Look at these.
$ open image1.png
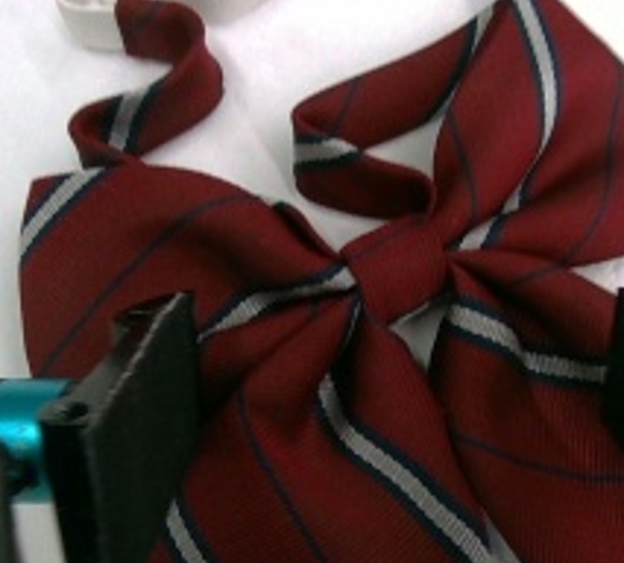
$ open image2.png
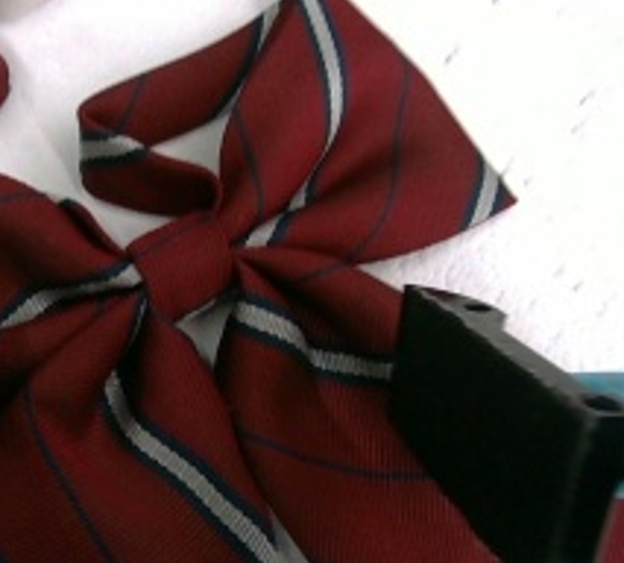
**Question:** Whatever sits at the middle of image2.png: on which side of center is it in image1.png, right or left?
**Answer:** right

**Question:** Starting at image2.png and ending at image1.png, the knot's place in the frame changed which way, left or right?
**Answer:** right

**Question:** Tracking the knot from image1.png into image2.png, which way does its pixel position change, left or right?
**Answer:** left

